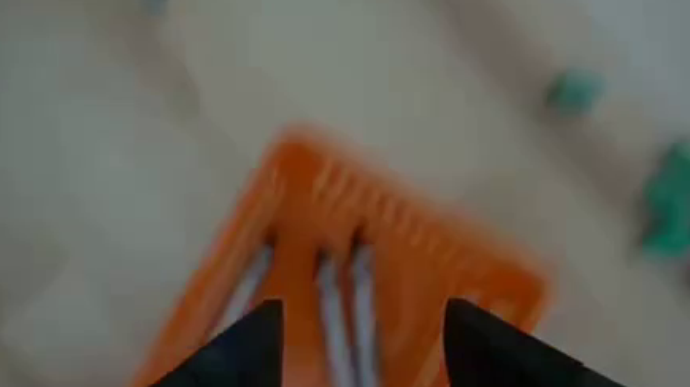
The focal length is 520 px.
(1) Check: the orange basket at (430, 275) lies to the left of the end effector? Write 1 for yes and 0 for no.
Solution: 0
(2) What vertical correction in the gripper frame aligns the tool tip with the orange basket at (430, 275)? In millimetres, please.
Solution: Down 47 mm.
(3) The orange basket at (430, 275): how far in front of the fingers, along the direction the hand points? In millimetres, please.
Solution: 116 mm.
